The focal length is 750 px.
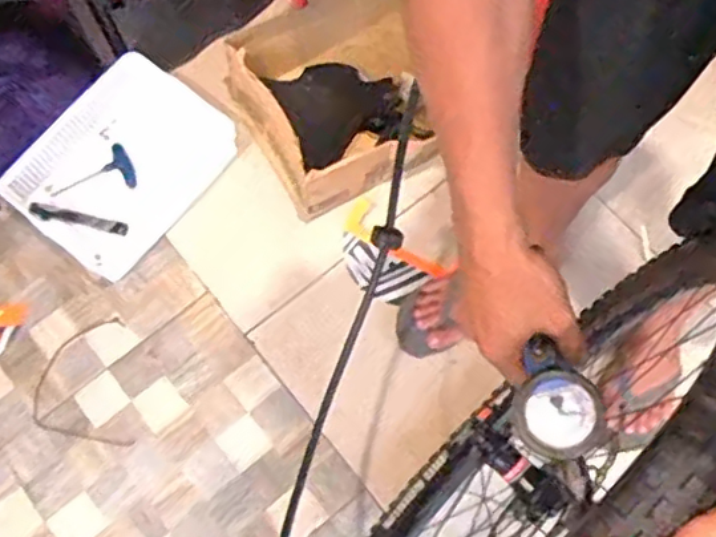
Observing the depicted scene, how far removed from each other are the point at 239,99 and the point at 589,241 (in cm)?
63.6

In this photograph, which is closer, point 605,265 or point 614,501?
point 614,501

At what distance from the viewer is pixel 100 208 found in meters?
1.237

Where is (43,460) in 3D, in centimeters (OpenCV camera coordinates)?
(-48.4, 29.5, 113.2)

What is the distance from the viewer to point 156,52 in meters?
1.283

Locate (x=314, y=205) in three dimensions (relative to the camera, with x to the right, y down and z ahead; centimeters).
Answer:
(-7.2, -10.3, 122.2)

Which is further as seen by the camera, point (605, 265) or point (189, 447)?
point (605, 265)

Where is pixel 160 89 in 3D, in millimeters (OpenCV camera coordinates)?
(-337, -304, 1265)

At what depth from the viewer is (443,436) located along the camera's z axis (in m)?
1.109

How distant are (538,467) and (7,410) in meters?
0.828

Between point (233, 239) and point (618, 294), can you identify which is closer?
point (618, 294)

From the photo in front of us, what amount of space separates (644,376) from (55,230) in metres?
0.974

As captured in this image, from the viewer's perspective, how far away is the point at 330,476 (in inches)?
43.87

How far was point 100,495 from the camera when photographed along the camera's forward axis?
43.74 inches

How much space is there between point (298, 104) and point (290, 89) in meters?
0.029

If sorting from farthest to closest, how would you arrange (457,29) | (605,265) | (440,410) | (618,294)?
(605,265), (440,410), (618,294), (457,29)

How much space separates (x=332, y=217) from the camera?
123.9 cm

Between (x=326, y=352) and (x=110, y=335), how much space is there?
34.6cm

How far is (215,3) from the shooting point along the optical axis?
1.279m

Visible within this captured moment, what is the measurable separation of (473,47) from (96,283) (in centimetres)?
92.5

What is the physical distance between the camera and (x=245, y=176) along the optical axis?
4.195ft

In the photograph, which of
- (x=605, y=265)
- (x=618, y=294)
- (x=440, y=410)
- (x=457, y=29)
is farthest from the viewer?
(x=605, y=265)

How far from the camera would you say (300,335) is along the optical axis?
1193 millimetres
